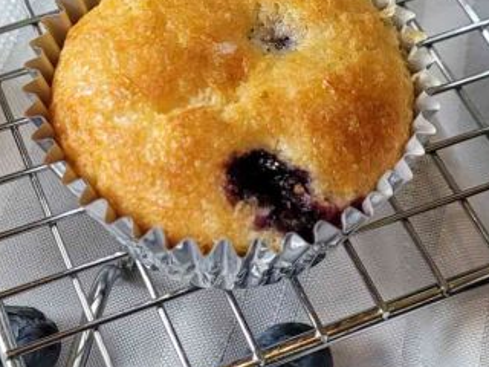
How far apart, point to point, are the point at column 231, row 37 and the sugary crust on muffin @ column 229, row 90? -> 1 cm
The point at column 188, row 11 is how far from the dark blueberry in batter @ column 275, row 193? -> 3 cm
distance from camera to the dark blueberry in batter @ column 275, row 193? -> 28 cm
